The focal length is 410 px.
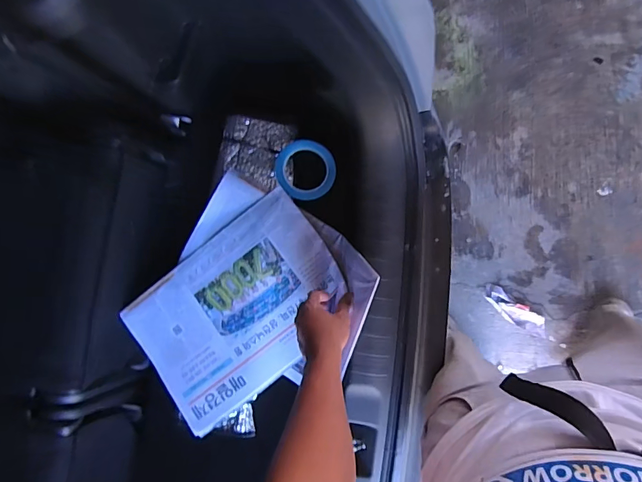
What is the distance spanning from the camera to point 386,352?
676 millimetres

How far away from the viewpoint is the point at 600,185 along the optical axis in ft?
3.964

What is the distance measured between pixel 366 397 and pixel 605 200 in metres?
1.033

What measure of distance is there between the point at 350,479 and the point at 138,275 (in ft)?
2.041

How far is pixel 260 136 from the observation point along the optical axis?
793 millimetres

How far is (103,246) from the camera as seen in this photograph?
28.51 inches

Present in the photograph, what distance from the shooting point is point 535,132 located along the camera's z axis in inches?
50.11

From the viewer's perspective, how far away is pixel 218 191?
787mm

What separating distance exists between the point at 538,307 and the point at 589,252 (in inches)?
8.87

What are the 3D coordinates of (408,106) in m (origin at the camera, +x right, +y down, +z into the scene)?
(0.132, -0.202, 0.608)

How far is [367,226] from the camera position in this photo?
2.260 feet

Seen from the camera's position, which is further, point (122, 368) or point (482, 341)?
point (482, 341)

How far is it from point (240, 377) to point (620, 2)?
1.586 m

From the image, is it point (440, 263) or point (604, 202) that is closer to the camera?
point (440, 263)

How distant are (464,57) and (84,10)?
44.89 inches

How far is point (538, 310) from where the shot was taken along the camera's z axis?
1226 mm

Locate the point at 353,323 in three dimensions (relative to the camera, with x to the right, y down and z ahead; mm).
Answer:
(53, 132, 658)

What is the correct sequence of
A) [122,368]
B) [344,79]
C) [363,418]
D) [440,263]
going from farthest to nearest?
[122,368], [440,263], [363,418], [344,79]

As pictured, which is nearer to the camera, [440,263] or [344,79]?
[344,79]

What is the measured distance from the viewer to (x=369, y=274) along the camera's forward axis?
648mm

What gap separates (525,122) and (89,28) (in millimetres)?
1199

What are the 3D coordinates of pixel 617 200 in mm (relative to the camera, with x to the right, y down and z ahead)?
(911, -123, 1195)

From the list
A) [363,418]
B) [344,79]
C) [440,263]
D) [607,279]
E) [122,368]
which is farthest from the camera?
[607,279]
